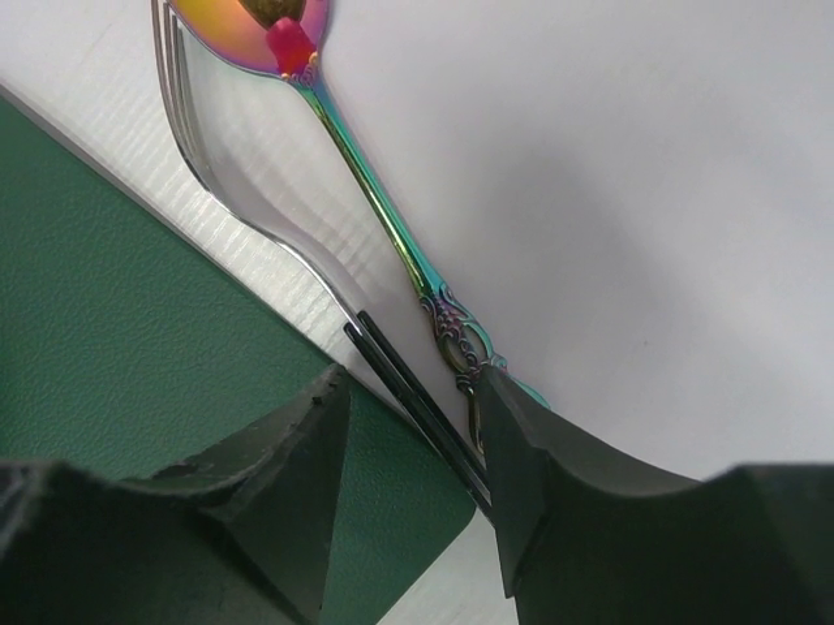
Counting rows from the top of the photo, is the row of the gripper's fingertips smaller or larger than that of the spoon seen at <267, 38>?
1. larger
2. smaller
1.
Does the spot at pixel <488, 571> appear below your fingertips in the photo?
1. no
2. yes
2.
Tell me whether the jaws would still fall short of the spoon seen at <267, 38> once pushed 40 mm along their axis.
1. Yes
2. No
1.
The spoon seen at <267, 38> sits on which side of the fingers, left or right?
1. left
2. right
1.
